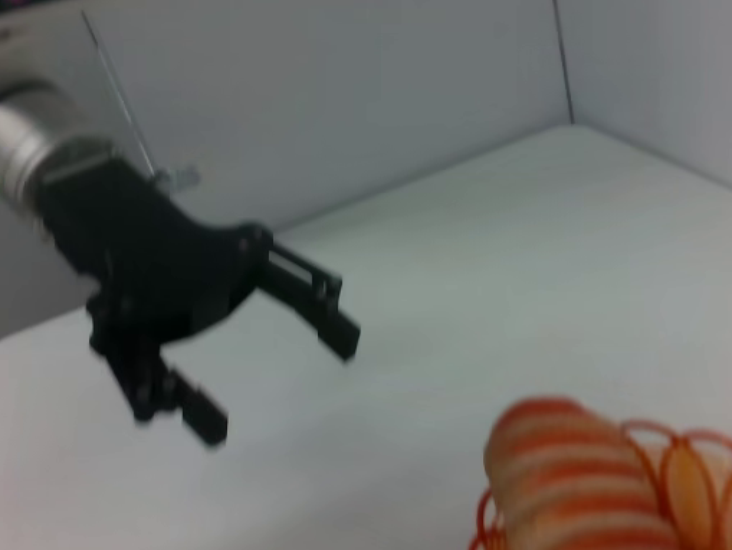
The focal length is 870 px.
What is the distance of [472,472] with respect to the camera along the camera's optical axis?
0.468 m

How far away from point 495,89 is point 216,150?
0.269 metres

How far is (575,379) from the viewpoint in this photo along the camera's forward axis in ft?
1.682

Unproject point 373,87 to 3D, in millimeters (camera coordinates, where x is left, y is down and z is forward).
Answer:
(-7, -171, 790)

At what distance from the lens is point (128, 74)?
72.5 centimetres

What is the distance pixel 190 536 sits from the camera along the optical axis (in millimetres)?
486

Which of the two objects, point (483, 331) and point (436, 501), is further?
point (483, 331)

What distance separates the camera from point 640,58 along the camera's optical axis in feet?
2.289

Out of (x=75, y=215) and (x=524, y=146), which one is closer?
(x=75, y=215)

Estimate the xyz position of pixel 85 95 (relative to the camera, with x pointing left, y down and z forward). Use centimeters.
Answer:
(23.2, -14.8, 72.2)

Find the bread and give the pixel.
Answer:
[600,507]

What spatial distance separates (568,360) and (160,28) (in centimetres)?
43.0

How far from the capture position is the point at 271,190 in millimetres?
805

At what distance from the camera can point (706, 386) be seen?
47.7 centimetres

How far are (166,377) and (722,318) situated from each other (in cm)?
33.8

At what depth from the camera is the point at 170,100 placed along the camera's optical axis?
0.743 meters

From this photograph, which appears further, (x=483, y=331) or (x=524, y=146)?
(x=524, y=146)

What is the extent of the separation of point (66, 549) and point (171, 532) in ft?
0.215
